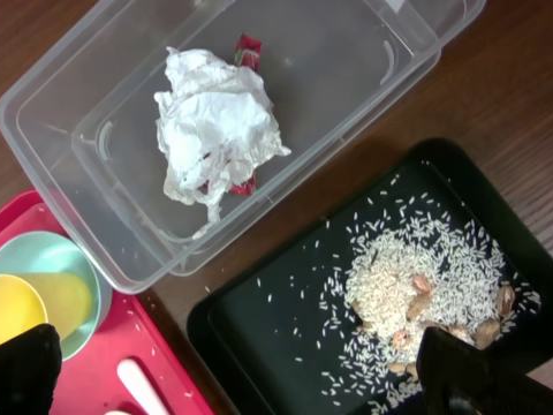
The spot at x=46, y=378 vs the spot at x=20, y=327: is the first one farther from the camera? Format: JSON
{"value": false}
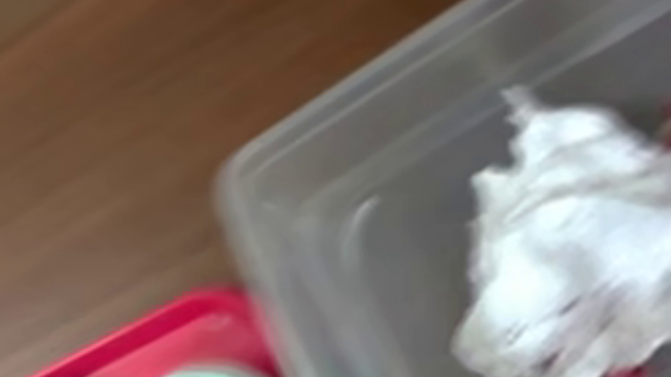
The spot at x=419, y=353 vs the spot at x=148, y=7: is the first one farther from the camera? Format: JSON
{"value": false}
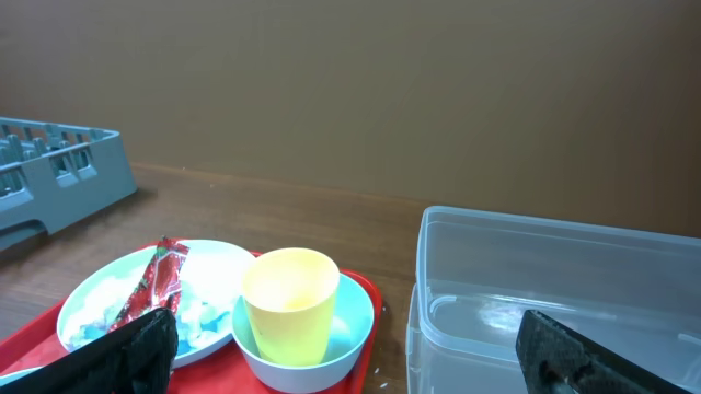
The spot at x=524, y=117 vs the spot at x=680, y=276: is the first one farther from the camera? Format: JSON
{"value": true}
